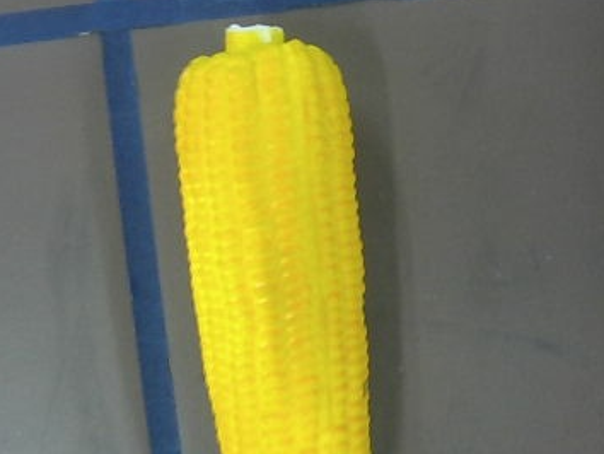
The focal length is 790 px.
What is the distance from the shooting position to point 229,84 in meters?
0.216

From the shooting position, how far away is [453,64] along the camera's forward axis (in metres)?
0.259

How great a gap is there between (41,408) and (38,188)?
2.79 inches

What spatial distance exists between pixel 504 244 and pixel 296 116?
89 mm

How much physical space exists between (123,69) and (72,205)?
0.046 m

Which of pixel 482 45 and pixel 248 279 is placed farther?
pixel 482 45

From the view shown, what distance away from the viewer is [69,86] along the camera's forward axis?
9.86 inches

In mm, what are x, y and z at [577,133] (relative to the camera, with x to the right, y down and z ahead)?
(90, -30, 262)

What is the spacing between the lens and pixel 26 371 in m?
0.251

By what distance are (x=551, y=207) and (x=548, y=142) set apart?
2.1 cm

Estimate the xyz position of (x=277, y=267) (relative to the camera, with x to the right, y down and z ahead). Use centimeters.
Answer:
(-0.7, 1.1, 21.5)

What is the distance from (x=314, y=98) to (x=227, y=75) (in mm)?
24

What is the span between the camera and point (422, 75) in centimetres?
25.8

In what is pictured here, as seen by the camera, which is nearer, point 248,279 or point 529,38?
point 248,279

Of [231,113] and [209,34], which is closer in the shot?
[231,113]

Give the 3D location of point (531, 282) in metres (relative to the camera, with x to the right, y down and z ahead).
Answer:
(0.076, 0.018, 0.263)

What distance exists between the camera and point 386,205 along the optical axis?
25.9 cm

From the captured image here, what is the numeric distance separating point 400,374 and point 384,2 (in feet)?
0.395

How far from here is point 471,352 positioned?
10.31 inches

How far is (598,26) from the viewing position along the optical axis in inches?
10.31

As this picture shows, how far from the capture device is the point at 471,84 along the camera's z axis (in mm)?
259
